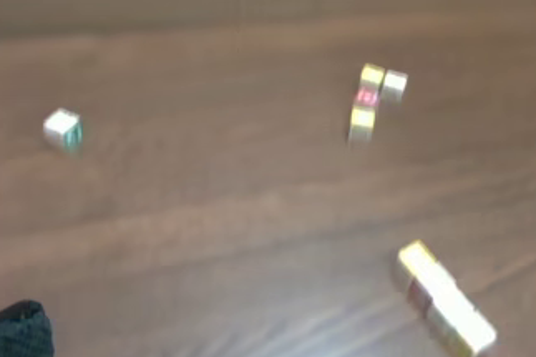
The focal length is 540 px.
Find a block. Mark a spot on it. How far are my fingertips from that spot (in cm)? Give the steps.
Where the fingertips would meet: at (319, 331), depth ≈ 9.5 cm
Block: at (62, 128), depth ≈ 62.0 cm
Ahead = object depth − fingertip depth = 62.0 − 9.5 = 52.5 cm
Right of the fingertips ≈ -30.2 cm
Down from the fingertips ≈ -4.8 cm
Straight-line distance = √(ahead² + right² + down²) = √(52.5² + (-30.2)² + (-4.8)²) = 60.8 cm
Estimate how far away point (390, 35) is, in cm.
92.6
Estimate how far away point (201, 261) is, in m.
0.55
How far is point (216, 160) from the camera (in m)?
0.66
